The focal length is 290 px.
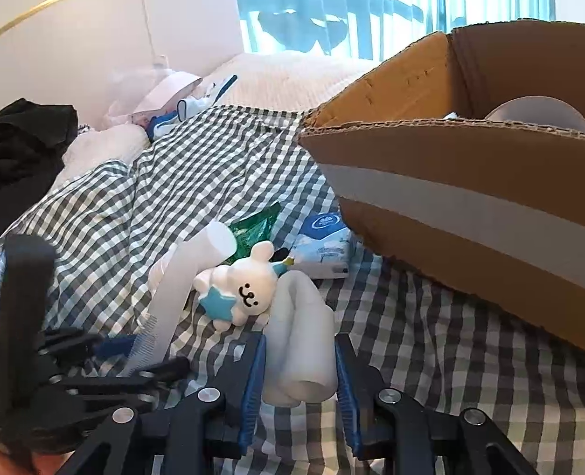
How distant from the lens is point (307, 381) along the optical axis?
0.094m

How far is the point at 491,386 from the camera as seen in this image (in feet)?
0.348

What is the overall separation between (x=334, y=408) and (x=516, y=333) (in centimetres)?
12.3

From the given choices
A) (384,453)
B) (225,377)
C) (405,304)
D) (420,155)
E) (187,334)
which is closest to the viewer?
(384,453)

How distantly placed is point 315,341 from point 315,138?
0.365ft

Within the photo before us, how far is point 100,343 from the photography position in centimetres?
17.7

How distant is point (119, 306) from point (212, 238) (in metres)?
0.140

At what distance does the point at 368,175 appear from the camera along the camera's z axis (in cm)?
14.7

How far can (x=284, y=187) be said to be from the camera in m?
0.353

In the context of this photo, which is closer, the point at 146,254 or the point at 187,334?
the point at 187,334

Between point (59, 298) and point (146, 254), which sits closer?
point (59, 298)

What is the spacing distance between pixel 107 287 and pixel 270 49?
3.645ft

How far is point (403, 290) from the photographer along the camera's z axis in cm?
21.2

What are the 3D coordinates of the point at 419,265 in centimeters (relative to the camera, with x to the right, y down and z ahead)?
(8.2, 1.6, 17.3)

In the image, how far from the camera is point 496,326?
0.468 ft

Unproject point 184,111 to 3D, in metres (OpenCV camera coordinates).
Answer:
(-0.225, -0.269, 0.534)

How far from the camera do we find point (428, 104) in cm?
22.8

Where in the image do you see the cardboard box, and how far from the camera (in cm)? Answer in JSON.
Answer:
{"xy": [509, 215], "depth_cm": 8.7}

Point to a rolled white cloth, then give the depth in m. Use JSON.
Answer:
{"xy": [304, 327], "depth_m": 0.114}
